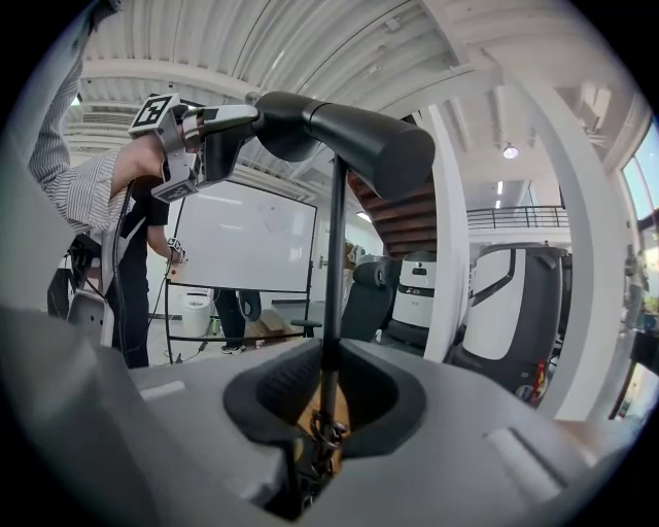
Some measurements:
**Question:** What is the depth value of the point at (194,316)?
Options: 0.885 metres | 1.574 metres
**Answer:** 1.574 metres

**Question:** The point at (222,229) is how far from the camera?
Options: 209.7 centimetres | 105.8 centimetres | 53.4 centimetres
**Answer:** 105.8 centimetres

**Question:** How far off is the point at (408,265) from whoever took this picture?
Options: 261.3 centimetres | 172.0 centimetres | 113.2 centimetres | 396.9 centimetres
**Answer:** 172.0 centimetres

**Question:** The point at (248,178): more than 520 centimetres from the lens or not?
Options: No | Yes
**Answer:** No

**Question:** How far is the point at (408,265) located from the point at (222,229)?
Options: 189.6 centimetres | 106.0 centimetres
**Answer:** 189.6 centimetres

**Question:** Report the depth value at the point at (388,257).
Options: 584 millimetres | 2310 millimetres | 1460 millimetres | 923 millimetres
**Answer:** 2310 millimetres

